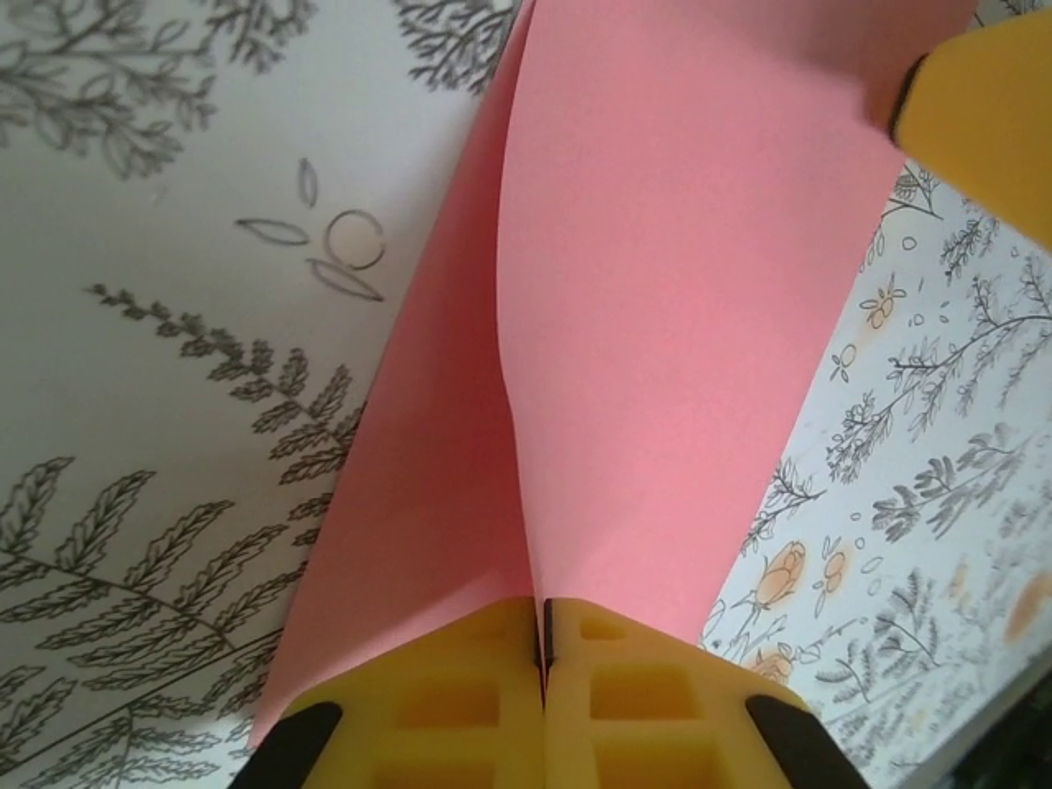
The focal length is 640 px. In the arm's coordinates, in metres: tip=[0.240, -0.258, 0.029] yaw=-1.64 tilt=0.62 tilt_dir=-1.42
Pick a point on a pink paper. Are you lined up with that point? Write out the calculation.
Pink paper: at (421, 543)
Where the gripper would land if lowered straight down: (489, 579)
Gap right in the image ~ -0.011 m
Gap up in the image ~ 0.011 m
Image right, in the arm's axes = (cos(yaw), sin(yaw)) = (cos(-1.64), sin(-1.64)) = (-0.069, -0.998)
Image up, in the arm's axes = (-sin(yaw), cos(yaw)) = (0.998, -0.069)
Move = gap right * image right + gap up * image up = -0.011 * (-0.069, -0.998) + 0.011 * (0.998, -0.069) = (0.012, 0.010) m
Goal = tip + move = (0.240, -0.258) + (0.012, 0.010) = (0.252, -0.248) m
Length of the move = sqrt(0.012**2 + 0.010**2) = 0.016 m
Lined up (within 0.02 m)? 0.016 < 0.02, so yes
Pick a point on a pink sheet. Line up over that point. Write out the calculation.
Pink sheet: at (699, 176)
Where the gripper would land if lowered straight down: (489, 579)
Gap right in the image ~ 0.043 m
Gap up in the image ~ 0.062 m
Image right, in the arm's axes = (cos(yaw), sin(yaw)) = (cos(-1.64), sin(-1.64)) = (-0.069, -0.998)
Image up, in the arm's axes = (-sin(yaw), cos(yaw)) = (0.998, -0.069)
Move = gap right * image right + gap up * image up = 0.043 * (-0.069, -0.998) + 0.062 * (0.998, -0.069) = (0.059, -0.047) m
Goal = tip + move = (0.240, -0.258) + (0.059, -0.047) = (0.299, -0.305) m
Length of the move = sqrt(0.059**2 + (-0.047)**2) = 0.075 m
Lined up to begin with (within 0.02 m)? 0.075 >= 0.02, so no
